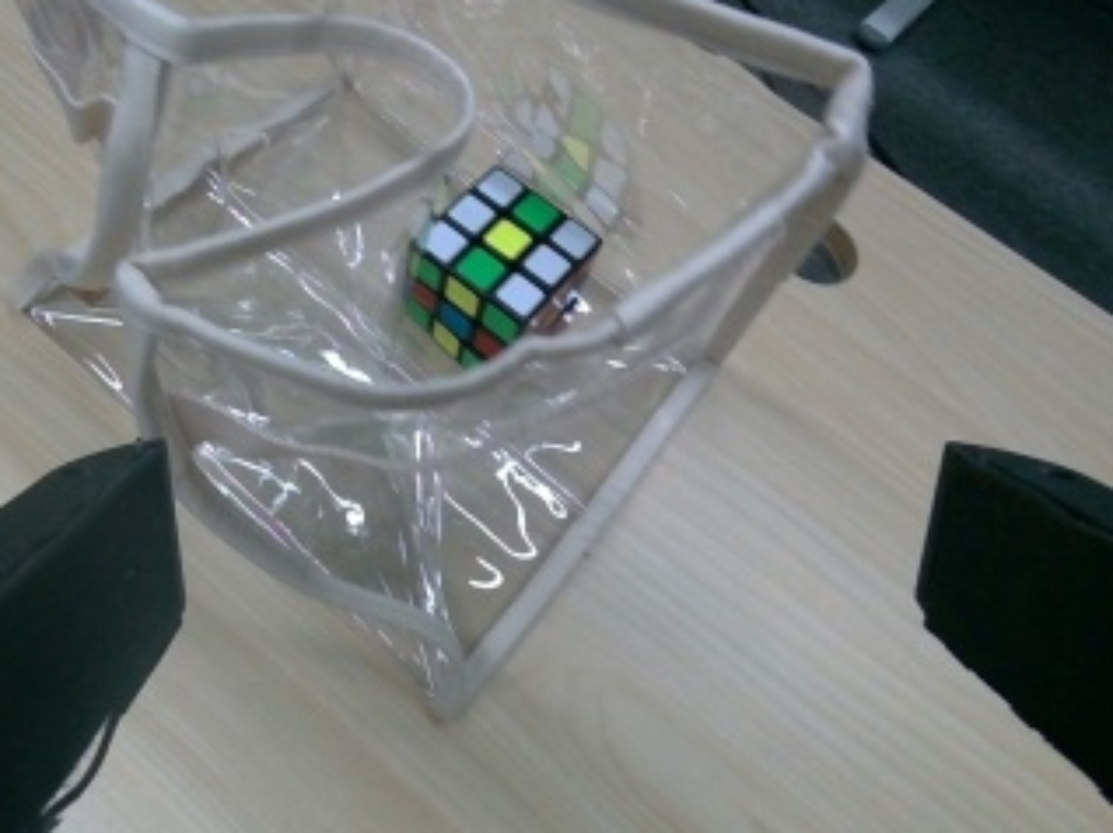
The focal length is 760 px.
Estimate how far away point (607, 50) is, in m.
0.437
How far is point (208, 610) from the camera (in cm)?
28.0
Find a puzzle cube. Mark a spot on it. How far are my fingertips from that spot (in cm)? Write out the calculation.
Where the fingertips would meet: at (538, 456), depth ≈ 11.2 cm
Puzzle cube: at (502, 253), depth ≈ 29.8 cm
Forward = object depth - fingertip depth = 29.8 - 11.2 = 18.6 cm
Right of the fingertips ≈ 0.1 cm
Down from the fingertips ≈ -6.8 cm
Distance = √(forward² + right² + down²) = √(18.6² + 0.1² + (-6.8)²) = 19.8 cm
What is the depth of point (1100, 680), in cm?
6.7
